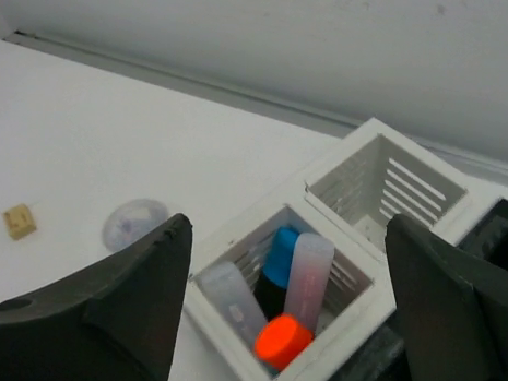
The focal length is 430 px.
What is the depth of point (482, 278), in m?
0.087
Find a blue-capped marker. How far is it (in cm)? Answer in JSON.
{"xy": [284, 248], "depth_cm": 27.5}
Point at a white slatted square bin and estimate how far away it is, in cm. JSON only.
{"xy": [412, 179], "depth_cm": 31.2}
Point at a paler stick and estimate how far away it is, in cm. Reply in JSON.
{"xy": [228, 290], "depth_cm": 24.4}
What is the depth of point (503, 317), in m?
0.067
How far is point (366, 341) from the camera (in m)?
0.218
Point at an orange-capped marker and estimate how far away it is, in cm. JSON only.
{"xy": [284, 338], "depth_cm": 21.9}
